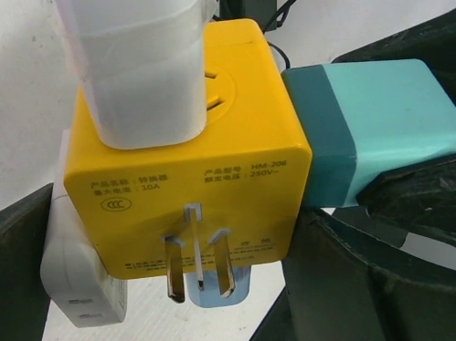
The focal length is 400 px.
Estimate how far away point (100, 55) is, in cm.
7.2
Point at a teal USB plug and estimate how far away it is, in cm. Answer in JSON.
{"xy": [372, 127], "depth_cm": 10.4}
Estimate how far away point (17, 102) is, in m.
0.218
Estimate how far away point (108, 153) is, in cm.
9.1
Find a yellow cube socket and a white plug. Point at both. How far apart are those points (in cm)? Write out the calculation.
Yellow cube socket: pixel (189, 172), depth ≈ 9.3 cm
White plug: pixel (130, 26), depth ≈ 6.9 cm
Difference in the image plane ≈ 2.9 cm
Depth difference = 9.3 − 6.9 = 2.4 cm
Straight-line distance = √(difference in the image plane² + depth difference²) = √(2.9² + 2.4²) = 3.8 cm
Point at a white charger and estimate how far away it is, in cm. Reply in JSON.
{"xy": [75, 277], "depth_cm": 11.0}
